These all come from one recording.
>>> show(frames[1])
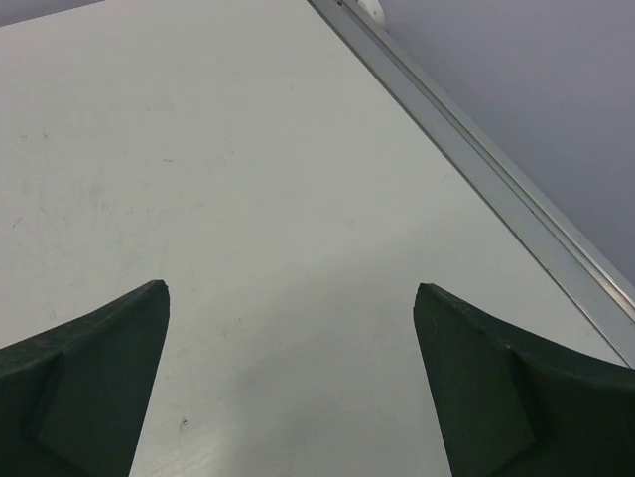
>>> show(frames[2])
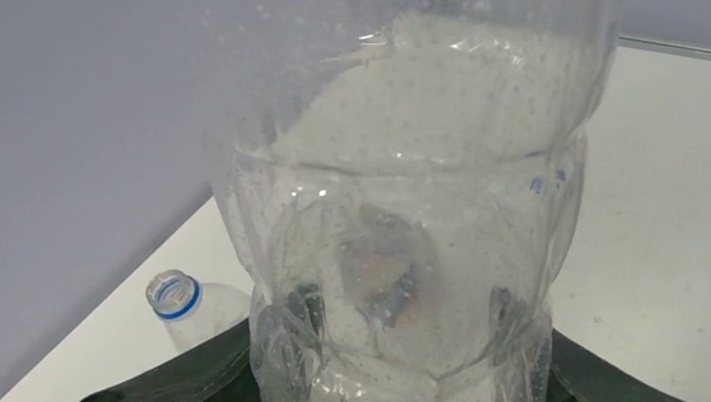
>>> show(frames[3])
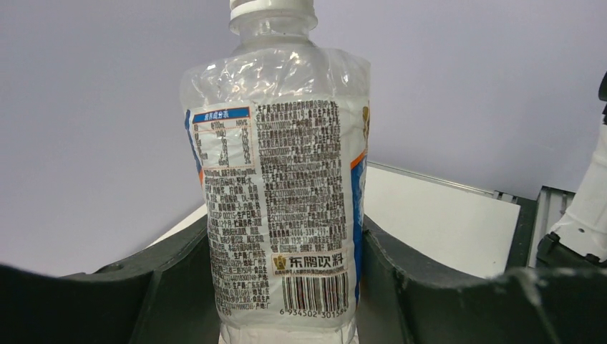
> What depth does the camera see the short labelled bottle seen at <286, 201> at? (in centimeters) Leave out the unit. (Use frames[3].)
8.6
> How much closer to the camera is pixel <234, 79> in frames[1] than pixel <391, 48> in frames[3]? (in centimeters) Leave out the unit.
40.0
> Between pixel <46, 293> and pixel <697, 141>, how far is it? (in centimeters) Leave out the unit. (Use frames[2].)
75.4
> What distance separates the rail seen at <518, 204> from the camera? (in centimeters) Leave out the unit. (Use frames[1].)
30.2
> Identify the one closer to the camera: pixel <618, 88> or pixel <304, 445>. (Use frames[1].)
pixel <304, 445>
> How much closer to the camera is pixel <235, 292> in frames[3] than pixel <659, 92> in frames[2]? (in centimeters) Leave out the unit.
55.4
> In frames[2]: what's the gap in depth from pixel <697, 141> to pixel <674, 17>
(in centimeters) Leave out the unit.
14.8
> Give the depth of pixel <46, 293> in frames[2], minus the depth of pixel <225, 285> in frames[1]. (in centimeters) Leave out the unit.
41.0
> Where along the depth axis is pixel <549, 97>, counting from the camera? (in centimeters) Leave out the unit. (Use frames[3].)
62.2
